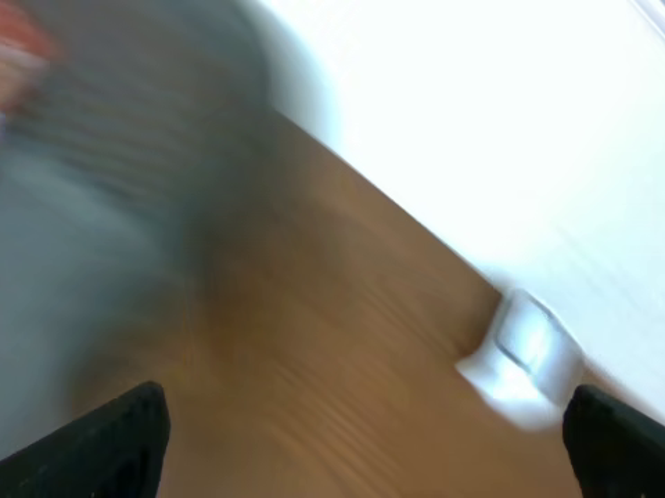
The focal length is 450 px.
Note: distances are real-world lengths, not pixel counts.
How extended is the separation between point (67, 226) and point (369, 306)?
0.32 meters

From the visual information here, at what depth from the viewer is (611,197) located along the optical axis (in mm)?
459

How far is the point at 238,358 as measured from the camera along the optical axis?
0.45 m

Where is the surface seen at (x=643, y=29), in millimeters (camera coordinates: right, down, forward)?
(254, -179, 347)

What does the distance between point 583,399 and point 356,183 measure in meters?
0.54

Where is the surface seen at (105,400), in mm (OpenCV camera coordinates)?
(-188, 127, 387)

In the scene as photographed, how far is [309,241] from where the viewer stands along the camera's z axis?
1.777 feet

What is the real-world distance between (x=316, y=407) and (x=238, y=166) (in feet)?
0.94

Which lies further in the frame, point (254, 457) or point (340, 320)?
point (340, 320)

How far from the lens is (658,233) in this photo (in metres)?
0.47

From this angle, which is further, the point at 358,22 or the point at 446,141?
the point at 446,141

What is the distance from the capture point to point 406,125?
1.656ft

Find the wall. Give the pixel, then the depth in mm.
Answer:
(542, 165), 465 mm

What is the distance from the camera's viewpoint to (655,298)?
53.7 centimetres

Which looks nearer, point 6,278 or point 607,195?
point 6,278

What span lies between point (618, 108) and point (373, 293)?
324 millimetres

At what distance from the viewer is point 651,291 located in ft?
1.74

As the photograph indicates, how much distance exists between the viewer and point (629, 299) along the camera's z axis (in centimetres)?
55.5
